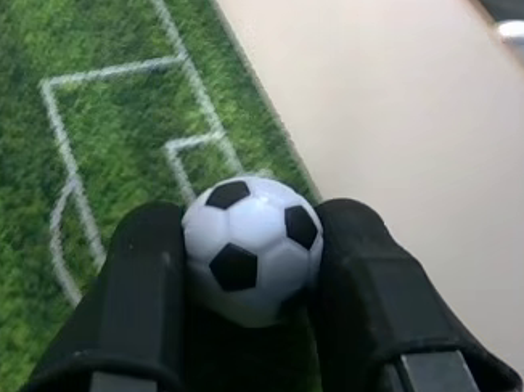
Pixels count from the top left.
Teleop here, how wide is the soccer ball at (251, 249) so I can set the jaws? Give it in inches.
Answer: 0.8 in
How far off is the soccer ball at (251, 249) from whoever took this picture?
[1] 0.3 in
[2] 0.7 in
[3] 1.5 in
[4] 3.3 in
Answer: 4
